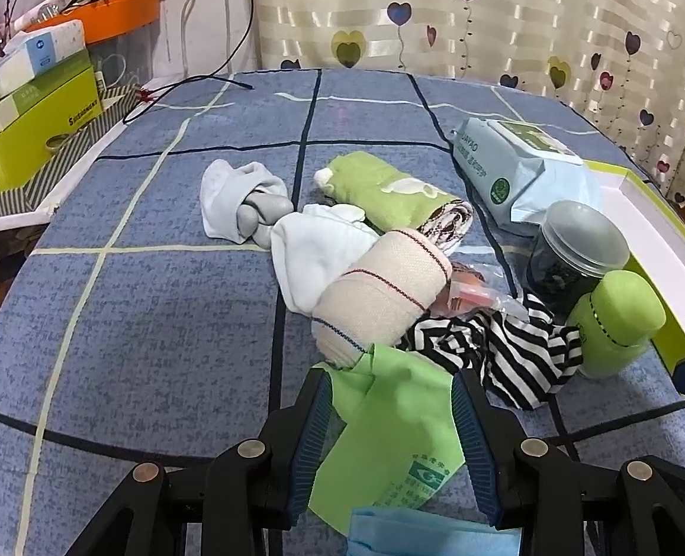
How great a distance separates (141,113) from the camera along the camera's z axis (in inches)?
17.70

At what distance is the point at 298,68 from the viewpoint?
1.939ft

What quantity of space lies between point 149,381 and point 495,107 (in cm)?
59.8

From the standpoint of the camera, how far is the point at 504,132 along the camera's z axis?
29.2 cm

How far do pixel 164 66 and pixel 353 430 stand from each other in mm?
831

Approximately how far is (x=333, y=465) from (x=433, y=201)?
0.542 ft

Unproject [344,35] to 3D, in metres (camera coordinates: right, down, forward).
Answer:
(-0.010, -0.445, 0.562)

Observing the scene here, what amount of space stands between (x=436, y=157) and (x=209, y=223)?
0.783 ft

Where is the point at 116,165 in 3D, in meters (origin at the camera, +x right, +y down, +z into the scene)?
(-0.272, -0.132, 0.356)

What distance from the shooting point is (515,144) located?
10.71 inches

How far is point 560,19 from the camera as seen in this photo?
526mm

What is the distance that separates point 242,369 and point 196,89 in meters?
0.528

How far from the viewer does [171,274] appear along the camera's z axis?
24.8 centimetres

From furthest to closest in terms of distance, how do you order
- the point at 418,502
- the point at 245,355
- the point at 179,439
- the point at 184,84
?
the point at 184,84 > the point at 245,355 > the point at 179,439 > the point at 418,502

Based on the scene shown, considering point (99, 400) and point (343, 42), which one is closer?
point (99, 400)

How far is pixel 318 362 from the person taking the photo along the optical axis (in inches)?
8.08

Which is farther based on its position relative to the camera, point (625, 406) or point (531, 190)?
point (531, 190)

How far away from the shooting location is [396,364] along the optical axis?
6.69 inches

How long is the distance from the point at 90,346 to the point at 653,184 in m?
0.677

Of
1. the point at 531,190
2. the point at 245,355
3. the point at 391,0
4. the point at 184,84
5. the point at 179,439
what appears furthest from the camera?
the point at 184,84

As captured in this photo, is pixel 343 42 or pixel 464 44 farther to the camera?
pixel 464 44

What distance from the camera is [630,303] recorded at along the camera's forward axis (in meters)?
0.165

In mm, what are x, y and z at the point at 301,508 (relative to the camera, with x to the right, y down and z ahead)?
(-11, 53, 71)
